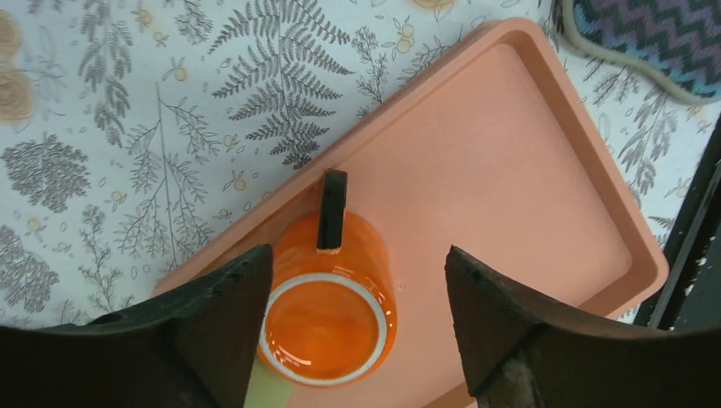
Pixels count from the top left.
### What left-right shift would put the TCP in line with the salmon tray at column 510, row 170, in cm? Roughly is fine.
Right: 11 centimetres.

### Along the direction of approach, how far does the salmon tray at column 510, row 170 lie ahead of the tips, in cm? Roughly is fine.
About 11 centimetres.

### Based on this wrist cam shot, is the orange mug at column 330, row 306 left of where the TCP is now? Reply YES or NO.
YES.

